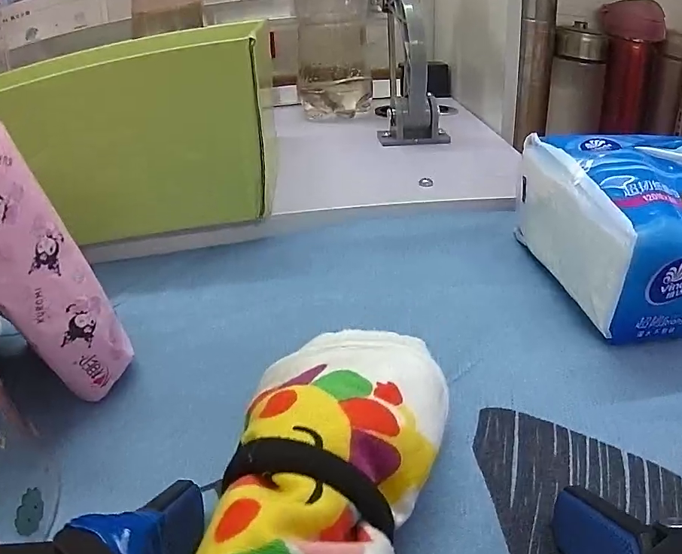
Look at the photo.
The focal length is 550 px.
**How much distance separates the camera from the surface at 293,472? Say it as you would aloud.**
eleven centimetres

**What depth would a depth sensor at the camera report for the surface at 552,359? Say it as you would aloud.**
nineteen centimetres

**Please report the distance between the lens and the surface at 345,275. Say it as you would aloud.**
twenty-four centimetres

